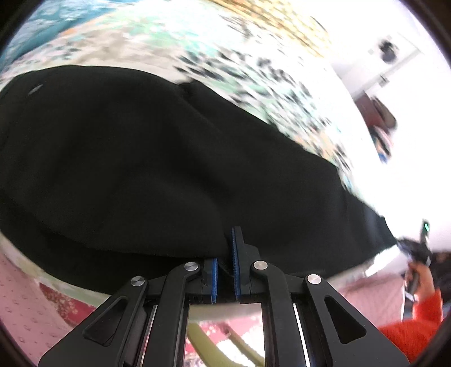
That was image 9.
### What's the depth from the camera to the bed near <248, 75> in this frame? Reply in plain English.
The depth is 13.7 inches.

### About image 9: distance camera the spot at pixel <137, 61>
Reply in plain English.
I'd estimate 8.7 inches.

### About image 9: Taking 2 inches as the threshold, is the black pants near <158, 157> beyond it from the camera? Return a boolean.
True

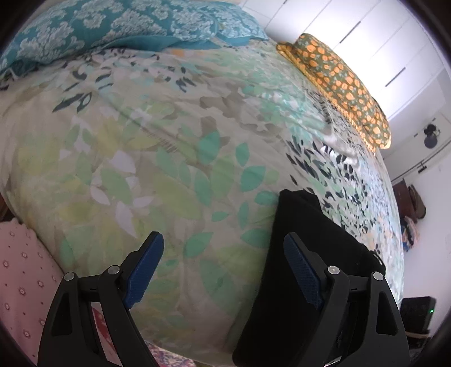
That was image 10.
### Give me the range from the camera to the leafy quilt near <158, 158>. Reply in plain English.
Its depth is about 7.8 inches.

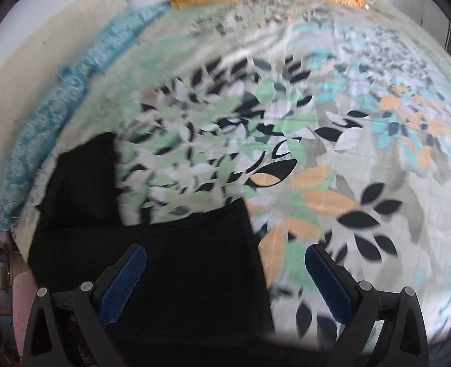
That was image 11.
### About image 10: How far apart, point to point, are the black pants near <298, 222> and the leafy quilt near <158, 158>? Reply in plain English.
The distance is about 7.6 inches.

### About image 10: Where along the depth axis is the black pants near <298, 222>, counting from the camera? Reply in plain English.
That's 8.1 inches.

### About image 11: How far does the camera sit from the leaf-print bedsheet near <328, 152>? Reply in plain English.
The camera is 7.2 inches from the leaf-print bedsheet near <328, 152>.

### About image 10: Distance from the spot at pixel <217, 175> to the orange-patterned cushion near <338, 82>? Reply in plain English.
Around 40.4 inches.

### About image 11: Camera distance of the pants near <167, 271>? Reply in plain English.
Its depth is about 6.6 inches.

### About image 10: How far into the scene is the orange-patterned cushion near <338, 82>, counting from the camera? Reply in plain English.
28.1 inches or so.

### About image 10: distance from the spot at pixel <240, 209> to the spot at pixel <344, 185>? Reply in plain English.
Straight line: 15.1 inches.

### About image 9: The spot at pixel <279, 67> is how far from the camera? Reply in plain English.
Somewhere near 17.4 inches.

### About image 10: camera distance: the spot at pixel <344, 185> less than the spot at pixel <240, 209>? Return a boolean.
False

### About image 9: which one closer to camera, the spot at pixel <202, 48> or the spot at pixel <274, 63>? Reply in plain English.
It looks like the spot at pixel <202, 48> is nearer.

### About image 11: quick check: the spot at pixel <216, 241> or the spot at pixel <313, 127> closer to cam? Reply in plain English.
The spot at pixel <216, 241> is nearer the lens.

